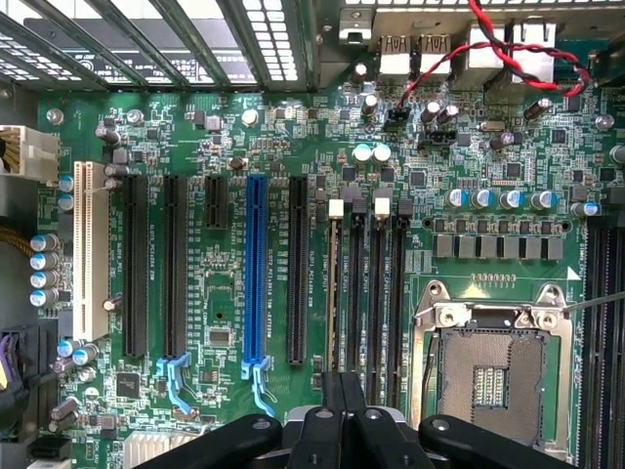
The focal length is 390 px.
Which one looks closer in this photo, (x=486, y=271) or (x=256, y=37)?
(x=256, y=37)

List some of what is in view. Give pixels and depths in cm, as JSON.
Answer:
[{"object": "ram", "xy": [335, 292], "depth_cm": 18.8}, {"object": "empty processor socket", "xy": [493, 376], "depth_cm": 18.9}]

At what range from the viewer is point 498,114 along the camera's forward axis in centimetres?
18.7

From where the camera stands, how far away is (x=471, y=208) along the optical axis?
0.617 ft

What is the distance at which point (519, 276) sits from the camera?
0.188 metres

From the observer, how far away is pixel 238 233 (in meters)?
0.194

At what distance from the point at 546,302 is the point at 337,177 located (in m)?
0.119

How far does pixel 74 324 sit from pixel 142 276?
0.125 ft

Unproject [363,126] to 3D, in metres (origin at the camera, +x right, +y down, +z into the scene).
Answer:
(0.026, -0.056, 0.190)

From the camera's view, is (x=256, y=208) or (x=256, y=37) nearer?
(x=256, y=37)

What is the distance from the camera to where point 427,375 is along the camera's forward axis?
0.623 ft

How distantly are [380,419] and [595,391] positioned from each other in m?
0.147

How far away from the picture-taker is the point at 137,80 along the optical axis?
0.184 meters

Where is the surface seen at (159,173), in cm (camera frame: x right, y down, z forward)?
(-7.7, -3.3, 19.5)

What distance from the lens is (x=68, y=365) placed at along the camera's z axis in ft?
0.627

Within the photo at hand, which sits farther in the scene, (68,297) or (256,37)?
(68,297)

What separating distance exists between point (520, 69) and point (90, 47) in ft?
0.500

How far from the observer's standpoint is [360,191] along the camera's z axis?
0.186m
